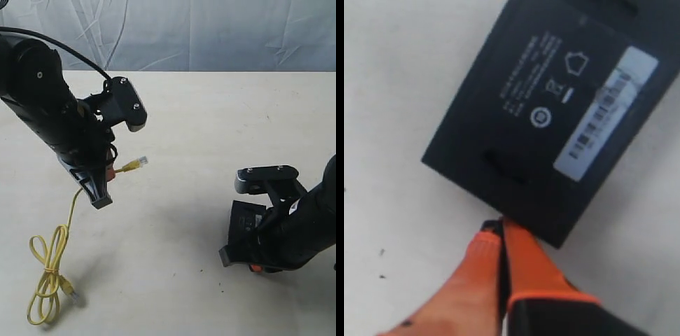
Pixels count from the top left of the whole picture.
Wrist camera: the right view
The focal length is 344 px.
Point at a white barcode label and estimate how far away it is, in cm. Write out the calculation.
Pixel: (606, 126)
Opposite edges: (564, 174), (644, 53)
Span in pixels = √((644 − 564)² + (174 − 53)²) = 145 px
True span ≈ 4.1 cm
Distance from the camera = focal length × true span ÷ span in pixels = 344 × 4.1 ÷ 145 = 9.7 cm
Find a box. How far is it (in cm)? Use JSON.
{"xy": [556, 119], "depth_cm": 10.2}
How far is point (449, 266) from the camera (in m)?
0.135
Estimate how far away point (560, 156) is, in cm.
10.3
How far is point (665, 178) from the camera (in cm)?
11.8
